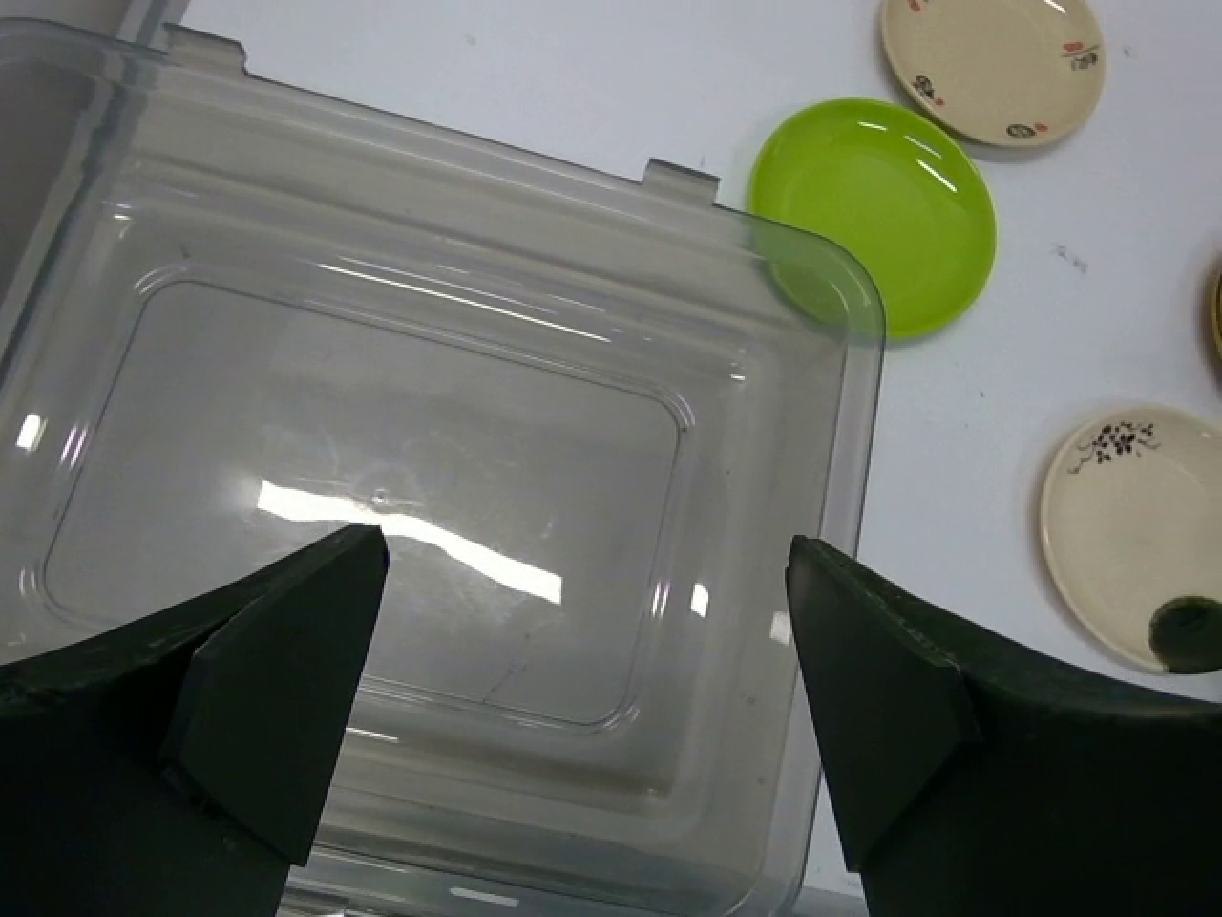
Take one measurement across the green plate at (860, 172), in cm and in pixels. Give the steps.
True span ≈ 15.0 cm
Opposite edges: (788, 119), (980, 289)
Span in pixels = √((980 - 788)² + (289 - 119)²) = 256 px
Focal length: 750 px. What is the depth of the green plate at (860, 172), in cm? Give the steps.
Distance from the camera = focal length · true span / span in pixels = 750 · 15.0 / 256 = 43.9 cm
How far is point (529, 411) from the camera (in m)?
0.397
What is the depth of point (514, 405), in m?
0.397
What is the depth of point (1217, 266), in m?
0.476
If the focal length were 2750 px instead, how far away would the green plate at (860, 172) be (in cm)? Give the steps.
Distance from the camera = focal length · true span / span in pixels = 2750 · 15.0 / 256 = 161.1 cm
